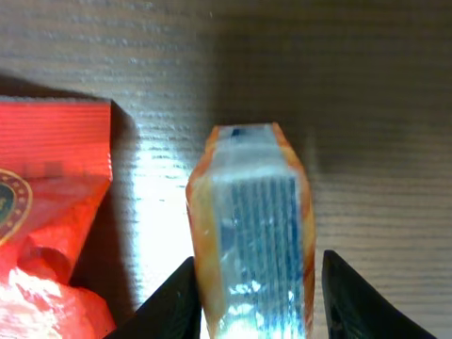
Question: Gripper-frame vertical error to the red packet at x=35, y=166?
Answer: Up 3.3 centimeters

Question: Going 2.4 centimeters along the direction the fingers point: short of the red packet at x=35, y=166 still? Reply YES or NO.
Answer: NO

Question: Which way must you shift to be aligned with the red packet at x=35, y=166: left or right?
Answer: Left

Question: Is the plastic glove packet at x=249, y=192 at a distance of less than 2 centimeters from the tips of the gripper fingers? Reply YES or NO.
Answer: NO

